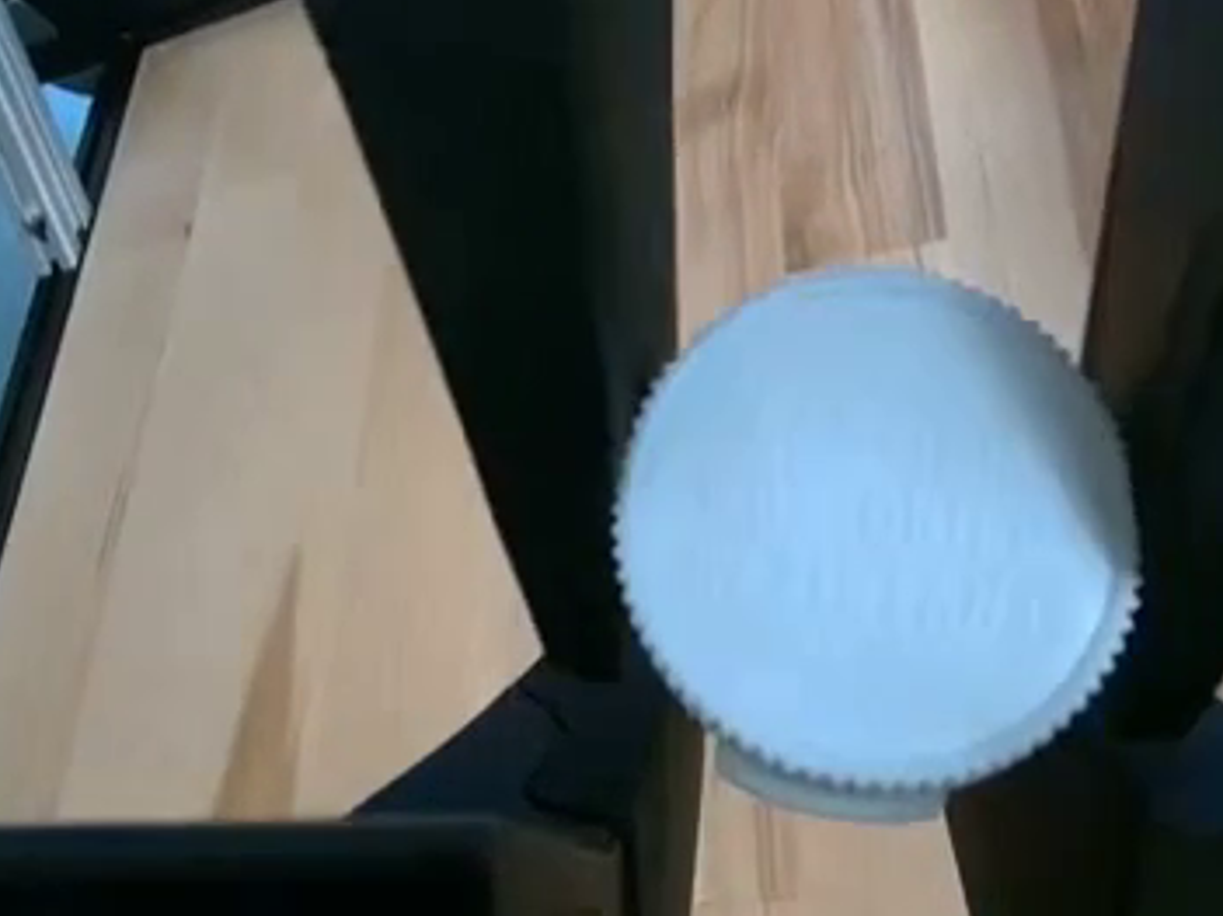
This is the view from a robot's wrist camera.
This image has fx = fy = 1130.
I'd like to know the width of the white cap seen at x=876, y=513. roughly 2.8 cm
